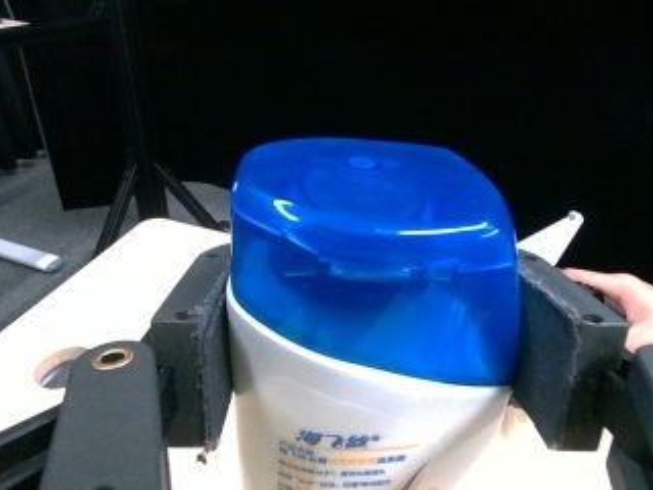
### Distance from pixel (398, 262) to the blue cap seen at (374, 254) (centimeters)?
0.4 cm

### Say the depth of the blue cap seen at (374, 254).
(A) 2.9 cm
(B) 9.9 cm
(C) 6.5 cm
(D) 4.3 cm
C

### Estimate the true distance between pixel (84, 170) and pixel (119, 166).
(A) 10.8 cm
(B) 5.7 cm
A

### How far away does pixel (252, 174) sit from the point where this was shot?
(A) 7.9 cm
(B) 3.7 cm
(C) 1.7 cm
A

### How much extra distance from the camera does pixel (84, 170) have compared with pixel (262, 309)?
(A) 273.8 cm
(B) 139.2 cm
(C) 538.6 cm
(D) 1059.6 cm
B

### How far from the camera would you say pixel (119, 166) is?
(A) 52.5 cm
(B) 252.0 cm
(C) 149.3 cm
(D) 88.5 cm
C

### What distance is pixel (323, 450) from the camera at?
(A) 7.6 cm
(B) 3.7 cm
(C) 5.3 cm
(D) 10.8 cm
A

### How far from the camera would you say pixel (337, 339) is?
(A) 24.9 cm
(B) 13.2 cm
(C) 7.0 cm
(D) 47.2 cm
C

